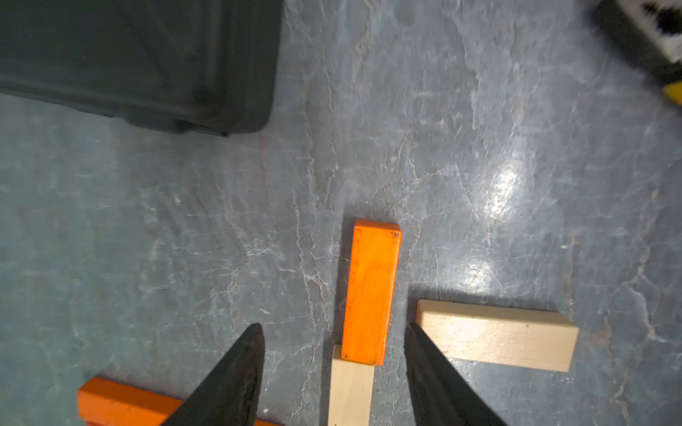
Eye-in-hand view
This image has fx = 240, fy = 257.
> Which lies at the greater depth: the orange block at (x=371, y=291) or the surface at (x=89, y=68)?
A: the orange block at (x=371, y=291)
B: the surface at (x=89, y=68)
A
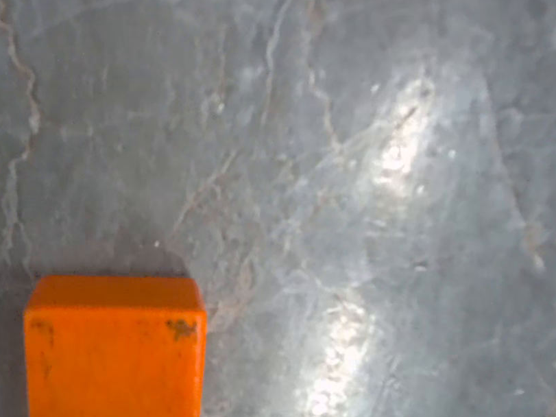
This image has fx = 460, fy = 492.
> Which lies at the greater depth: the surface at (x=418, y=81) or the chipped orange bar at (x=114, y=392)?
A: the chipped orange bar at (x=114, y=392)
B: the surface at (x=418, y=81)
B
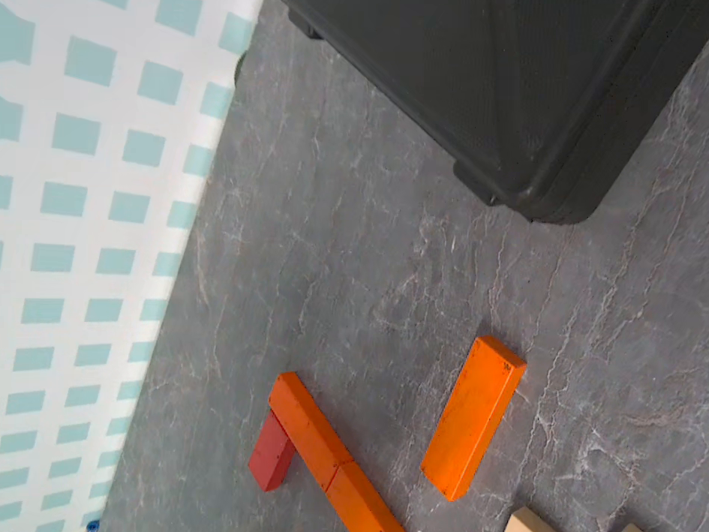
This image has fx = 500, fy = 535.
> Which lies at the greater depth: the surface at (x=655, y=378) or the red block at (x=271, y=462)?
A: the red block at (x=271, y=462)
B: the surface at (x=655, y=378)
A
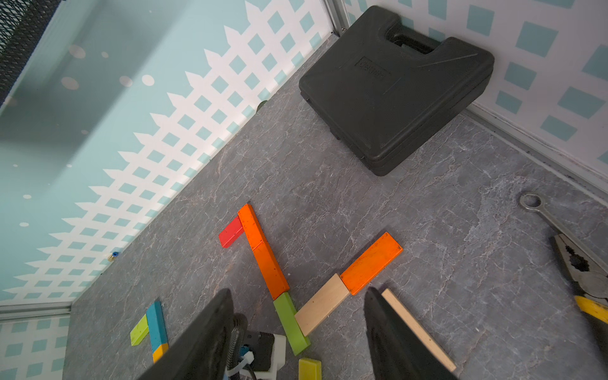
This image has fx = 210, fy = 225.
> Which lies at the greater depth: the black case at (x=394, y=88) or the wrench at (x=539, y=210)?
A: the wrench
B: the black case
B
